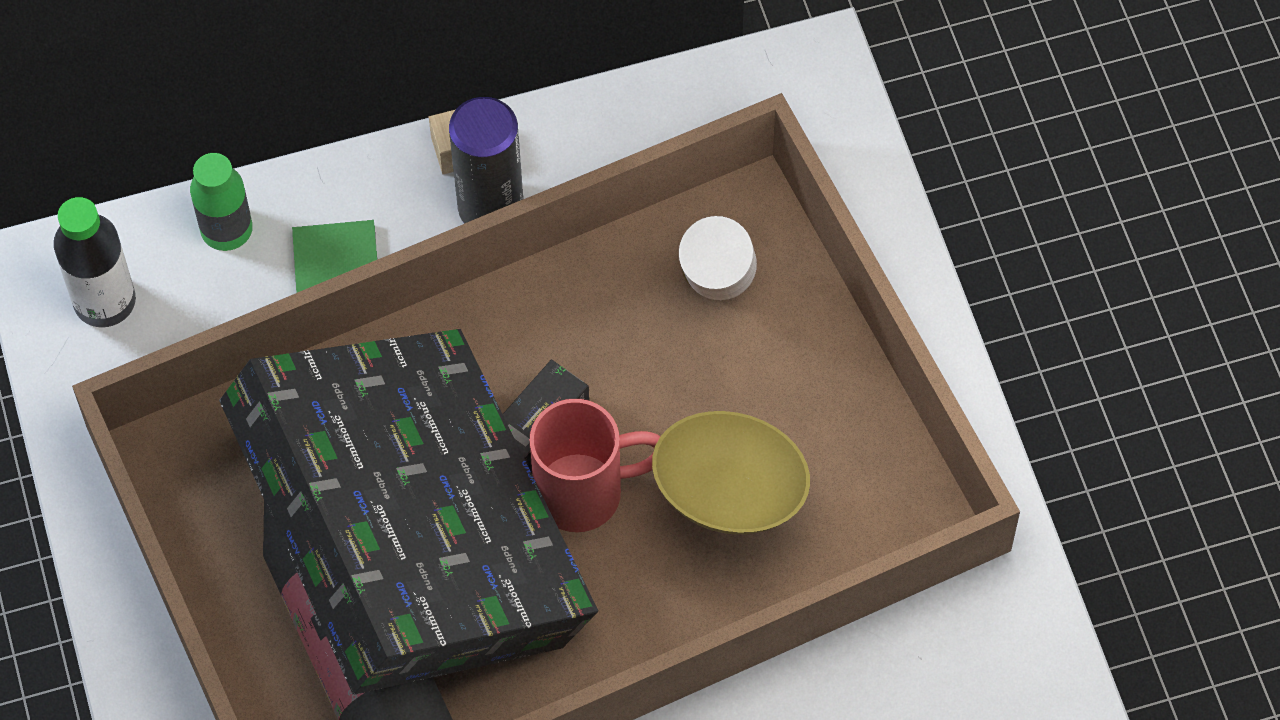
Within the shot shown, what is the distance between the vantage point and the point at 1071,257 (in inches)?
135.39

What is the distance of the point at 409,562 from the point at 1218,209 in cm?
126.9

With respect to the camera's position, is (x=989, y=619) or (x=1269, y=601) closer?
(x=989, y=619)

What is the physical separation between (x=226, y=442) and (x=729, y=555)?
1.313 feet

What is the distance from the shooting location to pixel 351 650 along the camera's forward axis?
2.458m

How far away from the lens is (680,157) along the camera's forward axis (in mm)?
2706

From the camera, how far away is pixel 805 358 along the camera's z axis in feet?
8.832

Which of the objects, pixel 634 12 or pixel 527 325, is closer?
pixel 527 325

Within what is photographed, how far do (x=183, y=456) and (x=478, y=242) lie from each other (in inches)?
11.10

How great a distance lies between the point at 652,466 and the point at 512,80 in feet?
2.969

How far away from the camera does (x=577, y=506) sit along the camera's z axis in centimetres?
258.4

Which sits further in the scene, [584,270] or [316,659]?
[584,270]

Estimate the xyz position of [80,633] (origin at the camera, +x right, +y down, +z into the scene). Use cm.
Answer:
(-42.3, 20.7, 259.6)

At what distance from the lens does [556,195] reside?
8.779 ft

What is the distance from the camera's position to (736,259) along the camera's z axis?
103.83 inches

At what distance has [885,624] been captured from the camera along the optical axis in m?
2.595

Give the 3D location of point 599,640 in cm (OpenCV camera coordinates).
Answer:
(-3.0, 21.1, 258.8)

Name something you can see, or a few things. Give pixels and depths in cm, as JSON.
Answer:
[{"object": "mug", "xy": [582, 462], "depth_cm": 264.9}, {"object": "bottle", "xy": [220, 203], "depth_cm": 267.8}]
